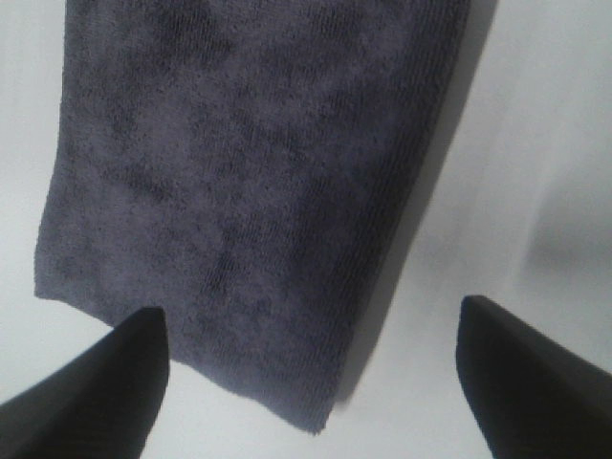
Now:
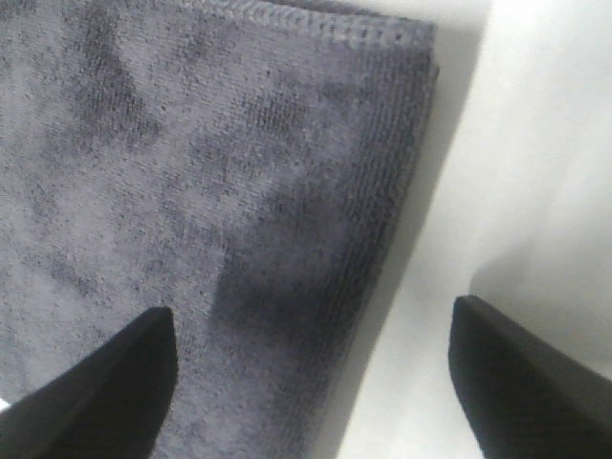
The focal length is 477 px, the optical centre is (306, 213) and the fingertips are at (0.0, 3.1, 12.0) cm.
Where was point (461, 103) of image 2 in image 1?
[492, 8]
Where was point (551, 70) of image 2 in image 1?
out of view
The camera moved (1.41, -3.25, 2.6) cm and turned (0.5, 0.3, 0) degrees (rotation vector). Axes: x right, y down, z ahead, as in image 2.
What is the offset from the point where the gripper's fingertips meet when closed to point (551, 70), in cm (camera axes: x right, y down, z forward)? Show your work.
Match in image 1: out of view, so can't triangulate
Depth by eye ≈ 13.2 cm
Right of the camera = (x − centre x) × depth / focal length = (551 − 306) × 13.2 / 477 = 6.8 cm
Down from the camera = (y − centre y) × depth / focal length = (70 − 213) × 13.2 / 477 = -4.0 cm
From the fingertips = (right, down, depth) − fingertips = (6.8, -4.0, 13.2) − (0.0, 3.1, 12.0) = (6.8, -7.1, 1.2) cm
Between the fingers? no
